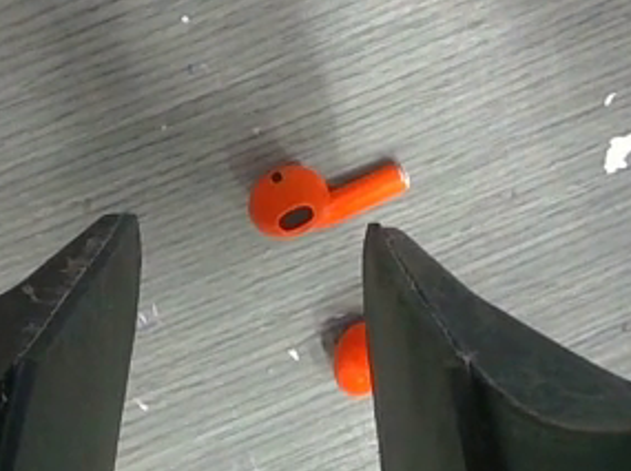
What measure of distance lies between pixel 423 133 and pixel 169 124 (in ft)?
0.168

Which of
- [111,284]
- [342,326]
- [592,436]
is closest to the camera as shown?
[592,436]

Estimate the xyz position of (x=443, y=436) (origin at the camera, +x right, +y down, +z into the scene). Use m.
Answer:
(0.012, 0.019, 0.086)

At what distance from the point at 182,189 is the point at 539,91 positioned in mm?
74

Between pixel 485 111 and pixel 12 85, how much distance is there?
0.303 ft

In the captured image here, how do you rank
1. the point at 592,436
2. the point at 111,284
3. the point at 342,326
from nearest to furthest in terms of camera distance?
the point at 592,436, the point at 111,284, the point at 342,326

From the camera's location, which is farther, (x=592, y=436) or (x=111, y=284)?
(x=111, y=284)

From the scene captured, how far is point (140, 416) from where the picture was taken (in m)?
0.192

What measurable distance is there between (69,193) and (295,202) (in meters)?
0.044

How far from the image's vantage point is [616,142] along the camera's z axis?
0.186 m

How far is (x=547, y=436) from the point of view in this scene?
0.058m

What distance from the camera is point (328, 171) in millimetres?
174

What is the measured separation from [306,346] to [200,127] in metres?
0.057

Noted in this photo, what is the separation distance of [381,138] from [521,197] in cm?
3.5

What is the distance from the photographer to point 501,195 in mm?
186

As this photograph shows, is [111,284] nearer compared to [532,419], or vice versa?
[532,419]

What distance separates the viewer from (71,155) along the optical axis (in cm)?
16.1

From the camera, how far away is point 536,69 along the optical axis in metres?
0.174

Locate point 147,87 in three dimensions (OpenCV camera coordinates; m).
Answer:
(-0.031, -0.028, 0.158)

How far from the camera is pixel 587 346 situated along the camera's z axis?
0.692ft

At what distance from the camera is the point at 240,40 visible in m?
0.158

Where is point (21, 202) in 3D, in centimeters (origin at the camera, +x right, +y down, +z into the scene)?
(-5.6, -0.6, 16.3)

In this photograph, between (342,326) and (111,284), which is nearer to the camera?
(111,284)
